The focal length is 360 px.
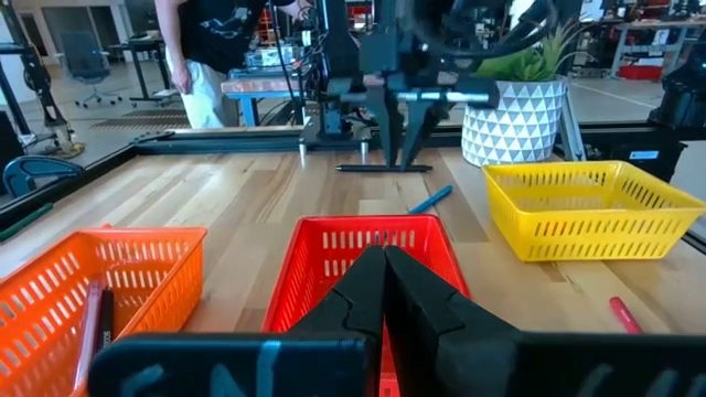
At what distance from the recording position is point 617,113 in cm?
327.8

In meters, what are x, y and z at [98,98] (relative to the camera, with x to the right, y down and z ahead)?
(-3.357, -1.347, 4.623)

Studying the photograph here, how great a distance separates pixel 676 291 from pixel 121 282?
1.464ft

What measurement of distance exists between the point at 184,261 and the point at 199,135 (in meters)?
0.523

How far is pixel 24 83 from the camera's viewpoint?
346.2cm

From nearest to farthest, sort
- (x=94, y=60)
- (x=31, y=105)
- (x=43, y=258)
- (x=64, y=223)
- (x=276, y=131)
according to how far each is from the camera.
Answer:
(x=43, y=258) → (x=64, y=223) → (x=276, y=131) → (x=31, y=105) → (x=94, y=60)

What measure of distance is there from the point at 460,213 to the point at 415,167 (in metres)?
0.139

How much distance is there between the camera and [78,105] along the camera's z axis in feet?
14.877

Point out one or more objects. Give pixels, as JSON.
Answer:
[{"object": "red bin", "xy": [361, 245]}]

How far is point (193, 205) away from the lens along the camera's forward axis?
1.479ft

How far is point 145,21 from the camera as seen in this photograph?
15.565 ft

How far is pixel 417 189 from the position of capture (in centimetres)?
47.0

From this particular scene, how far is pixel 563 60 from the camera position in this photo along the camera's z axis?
1.574ft

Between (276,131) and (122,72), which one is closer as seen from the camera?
(276,131)

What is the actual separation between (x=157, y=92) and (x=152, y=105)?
20.3cm

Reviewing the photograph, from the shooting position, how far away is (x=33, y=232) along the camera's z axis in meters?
0.403

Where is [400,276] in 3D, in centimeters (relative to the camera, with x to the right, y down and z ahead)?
(1.0, 1.7, 8.2)

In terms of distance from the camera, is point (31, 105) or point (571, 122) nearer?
point (571, 122)
